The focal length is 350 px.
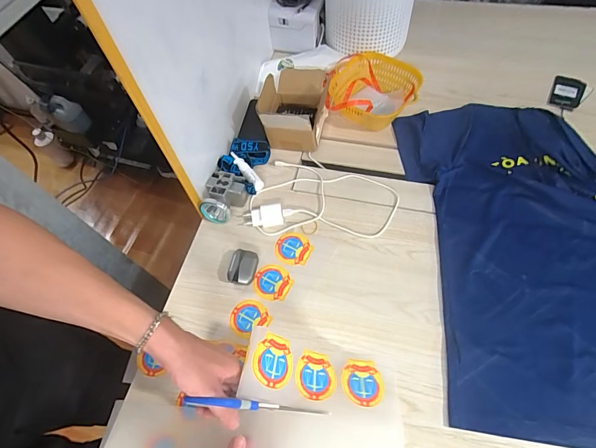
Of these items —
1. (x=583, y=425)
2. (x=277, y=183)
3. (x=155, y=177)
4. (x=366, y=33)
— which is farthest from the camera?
(x=155, y=177)

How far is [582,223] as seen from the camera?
2.062ft

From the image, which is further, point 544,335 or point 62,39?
point 62,39

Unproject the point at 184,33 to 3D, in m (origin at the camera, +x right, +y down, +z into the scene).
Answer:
(-0.161, -0.271, 0.497)

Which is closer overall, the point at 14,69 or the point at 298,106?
the point at 298,106

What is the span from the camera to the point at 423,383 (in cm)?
51.6

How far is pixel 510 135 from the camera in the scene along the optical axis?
72.2cm

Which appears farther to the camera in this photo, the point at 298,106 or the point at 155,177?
the point at 155,177

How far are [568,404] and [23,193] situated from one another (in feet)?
2.706

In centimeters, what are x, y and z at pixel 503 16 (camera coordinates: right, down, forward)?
(55.8, -56.3, 94.7)

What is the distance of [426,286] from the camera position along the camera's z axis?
58.6cm

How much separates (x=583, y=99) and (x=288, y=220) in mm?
723

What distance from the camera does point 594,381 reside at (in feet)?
1.656

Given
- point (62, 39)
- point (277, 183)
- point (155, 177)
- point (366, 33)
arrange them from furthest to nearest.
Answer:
1. point (155, 177)
2. point (62, 39)
3. point (366, 33)
4. point (277, 183)

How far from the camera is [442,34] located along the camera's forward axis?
0.927 meters

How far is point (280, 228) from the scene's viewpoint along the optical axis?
25.60 inches

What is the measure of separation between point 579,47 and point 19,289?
1.234 m

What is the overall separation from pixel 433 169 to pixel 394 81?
243 mm

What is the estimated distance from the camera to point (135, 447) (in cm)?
49.6

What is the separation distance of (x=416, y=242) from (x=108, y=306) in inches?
19.20

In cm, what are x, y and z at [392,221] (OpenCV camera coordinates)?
(17.5, -0.4, 64.8)

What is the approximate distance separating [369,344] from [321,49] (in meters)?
0.688

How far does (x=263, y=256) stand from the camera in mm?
627
